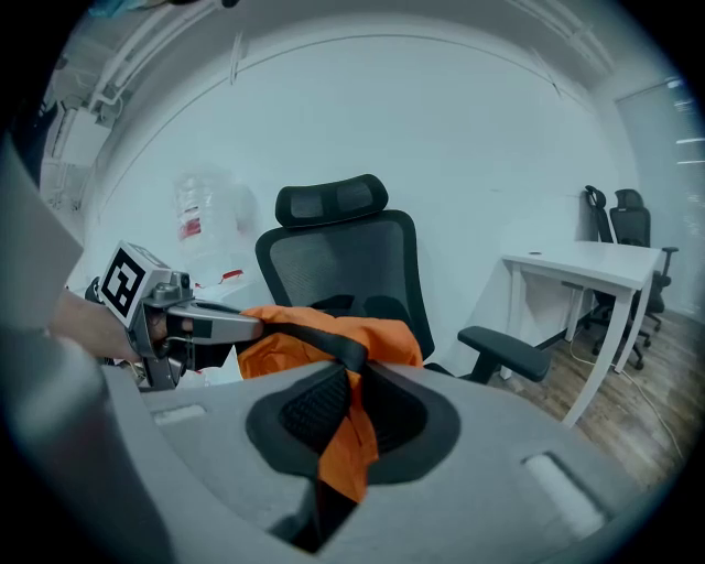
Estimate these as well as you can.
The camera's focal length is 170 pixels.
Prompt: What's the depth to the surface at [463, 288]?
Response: ~70.9 cm

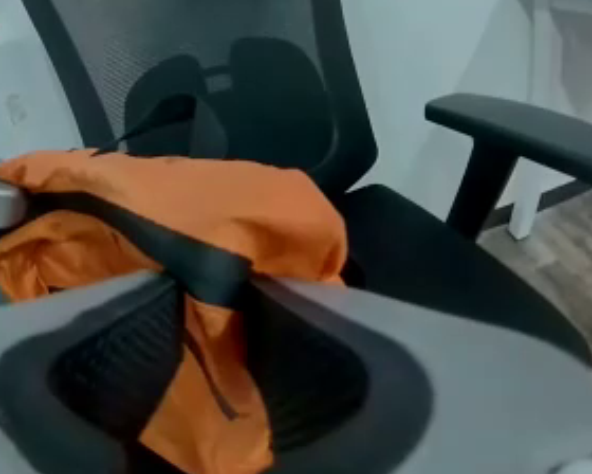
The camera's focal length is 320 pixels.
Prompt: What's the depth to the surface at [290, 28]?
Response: ~43.2 cm

